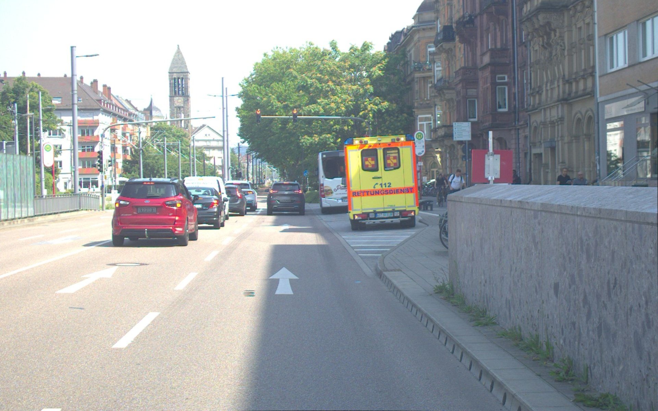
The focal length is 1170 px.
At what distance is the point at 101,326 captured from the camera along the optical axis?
12.6m

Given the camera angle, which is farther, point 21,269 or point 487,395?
point 21,269

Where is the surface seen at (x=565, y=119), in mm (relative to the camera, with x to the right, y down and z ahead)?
(11242, -3858, 55354)

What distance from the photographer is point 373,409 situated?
318 inches

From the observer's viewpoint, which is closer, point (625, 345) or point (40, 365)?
point (625, 345)

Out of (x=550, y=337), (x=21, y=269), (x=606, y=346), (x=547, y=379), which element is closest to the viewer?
(x=606, y=346)

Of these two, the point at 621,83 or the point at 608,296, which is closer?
the point at 608,296

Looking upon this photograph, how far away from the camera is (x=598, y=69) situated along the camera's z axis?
51.5 m

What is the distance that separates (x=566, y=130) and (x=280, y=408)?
161ft

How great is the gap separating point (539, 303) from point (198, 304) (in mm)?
6231

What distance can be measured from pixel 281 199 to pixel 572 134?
13892mm

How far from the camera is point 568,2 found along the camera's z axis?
178 feet

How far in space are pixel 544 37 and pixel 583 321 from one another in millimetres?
55181

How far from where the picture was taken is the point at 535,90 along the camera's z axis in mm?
65237

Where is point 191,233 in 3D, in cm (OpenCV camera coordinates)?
(-315, 73, 2725)

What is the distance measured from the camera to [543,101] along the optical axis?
62.2m

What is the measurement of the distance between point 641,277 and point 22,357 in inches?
232

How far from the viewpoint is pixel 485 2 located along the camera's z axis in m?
79.8

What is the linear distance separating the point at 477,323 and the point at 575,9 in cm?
4424

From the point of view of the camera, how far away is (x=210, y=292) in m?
16.6

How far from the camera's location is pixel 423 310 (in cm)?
1357

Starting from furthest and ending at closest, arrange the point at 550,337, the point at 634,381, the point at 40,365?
the point at 40,365, the point at 550,337, the point at 634,381

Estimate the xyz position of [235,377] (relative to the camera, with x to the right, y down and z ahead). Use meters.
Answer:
(-0.73, 1.40, 9.39)
